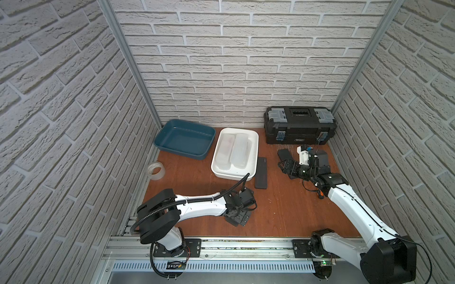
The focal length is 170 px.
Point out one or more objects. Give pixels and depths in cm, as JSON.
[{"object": "translucent pencil case", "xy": [224, 150], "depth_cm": 99.5}, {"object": "ribbed translucent pencil case", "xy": [240, 157], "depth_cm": 97.1}, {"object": "teal storage bin", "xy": [181, 136], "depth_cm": 119.9}, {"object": "black pencil case upright", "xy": [261, 177], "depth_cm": 96.8}, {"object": "clear tape roll", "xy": [157, 164], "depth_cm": 99.0}, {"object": "black plastic toolbox", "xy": [284, 125], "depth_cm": 101.3}]
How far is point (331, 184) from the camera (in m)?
0.558
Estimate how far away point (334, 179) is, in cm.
57.2
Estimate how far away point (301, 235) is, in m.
0.797
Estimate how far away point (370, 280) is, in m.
0.430
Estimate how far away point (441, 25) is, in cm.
55.4
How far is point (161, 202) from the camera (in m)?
0.456
